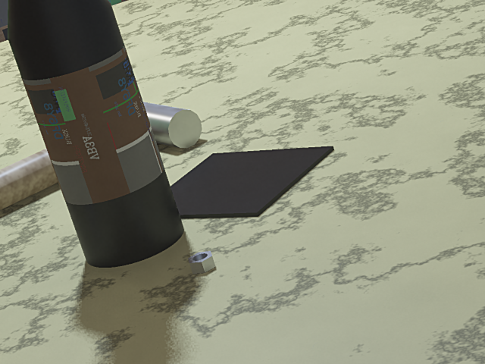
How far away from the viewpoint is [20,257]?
845 mm

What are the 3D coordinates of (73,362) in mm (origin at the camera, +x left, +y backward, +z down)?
(83, -683, 89)

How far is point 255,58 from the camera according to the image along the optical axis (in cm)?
112.5

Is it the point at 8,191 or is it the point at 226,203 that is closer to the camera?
the point at 226,203

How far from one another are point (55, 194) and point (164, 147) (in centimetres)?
8.4

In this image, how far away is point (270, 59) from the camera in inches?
43.65

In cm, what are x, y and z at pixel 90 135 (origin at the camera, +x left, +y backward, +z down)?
(8.3, -75.7, -2.5)

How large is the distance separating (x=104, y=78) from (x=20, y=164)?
0.209 metres

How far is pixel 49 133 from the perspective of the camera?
76.6 centimetres

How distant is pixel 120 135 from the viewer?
2.500 feet

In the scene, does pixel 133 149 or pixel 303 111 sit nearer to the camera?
pixel 133 149

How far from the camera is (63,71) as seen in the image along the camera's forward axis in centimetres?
74.5

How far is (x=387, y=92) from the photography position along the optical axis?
37.12 inches

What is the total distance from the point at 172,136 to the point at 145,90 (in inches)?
7.53

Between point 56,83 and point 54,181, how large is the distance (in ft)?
0.701

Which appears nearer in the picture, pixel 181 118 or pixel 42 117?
pixel 42 117

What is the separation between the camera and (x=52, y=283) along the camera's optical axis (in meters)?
0.789
